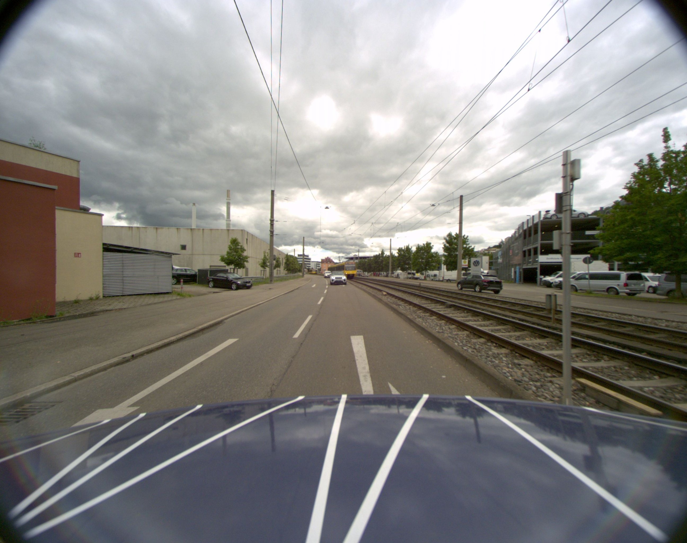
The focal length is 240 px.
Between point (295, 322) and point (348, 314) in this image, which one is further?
point (348, 314)

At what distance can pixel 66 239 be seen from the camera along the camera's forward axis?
393 inches

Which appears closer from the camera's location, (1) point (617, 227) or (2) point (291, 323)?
(2) point (291, 323)

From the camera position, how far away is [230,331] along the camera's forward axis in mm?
7421

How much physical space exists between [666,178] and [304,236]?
198ft

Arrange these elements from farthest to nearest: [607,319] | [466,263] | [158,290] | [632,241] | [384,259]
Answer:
1. [384,259]
2. [466,263]
3. [632,241]
4. [158,290]
5. [607,319]

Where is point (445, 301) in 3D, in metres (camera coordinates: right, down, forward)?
(5.19, 1.39, 12.44)

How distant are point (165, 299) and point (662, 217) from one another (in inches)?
1071

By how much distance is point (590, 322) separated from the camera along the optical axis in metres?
7.61

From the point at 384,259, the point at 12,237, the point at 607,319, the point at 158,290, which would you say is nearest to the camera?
the point at 12,237

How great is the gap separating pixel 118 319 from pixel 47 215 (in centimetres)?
367

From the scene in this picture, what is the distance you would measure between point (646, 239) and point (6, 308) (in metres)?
28.7

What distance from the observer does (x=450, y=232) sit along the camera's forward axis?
37742 mm

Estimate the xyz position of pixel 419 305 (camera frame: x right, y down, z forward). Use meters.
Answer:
(3.69, 1.52, 11.92)

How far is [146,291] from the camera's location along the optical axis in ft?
41.0

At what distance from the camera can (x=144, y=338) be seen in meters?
6.20

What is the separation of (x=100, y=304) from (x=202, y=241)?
84.7 ft

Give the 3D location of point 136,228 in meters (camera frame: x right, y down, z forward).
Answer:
(-28.12, -6.23, 32.60)

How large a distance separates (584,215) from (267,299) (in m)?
37.8

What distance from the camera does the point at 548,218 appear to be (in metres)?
30.4

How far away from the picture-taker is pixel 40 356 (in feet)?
15.4

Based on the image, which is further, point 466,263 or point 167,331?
point 466,263

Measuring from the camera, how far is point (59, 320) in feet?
24.6
